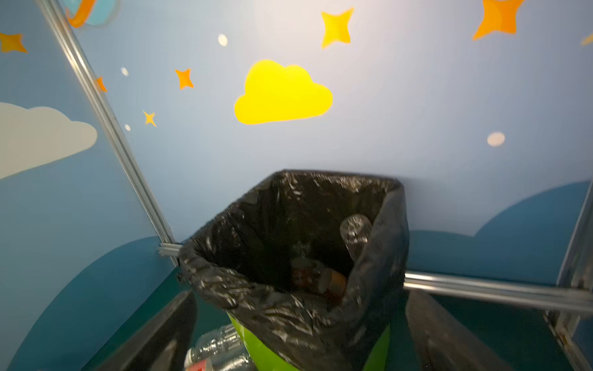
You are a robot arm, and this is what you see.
the point at (178, 160) depth (from camera): 71.4 centimeters
camera distance the point at (132, 116) minus the bin located at (354, 234): 29.9 centimeters
proximity winner the point at (363, 364) vs the point at (71, 2): The point at (363, 364)
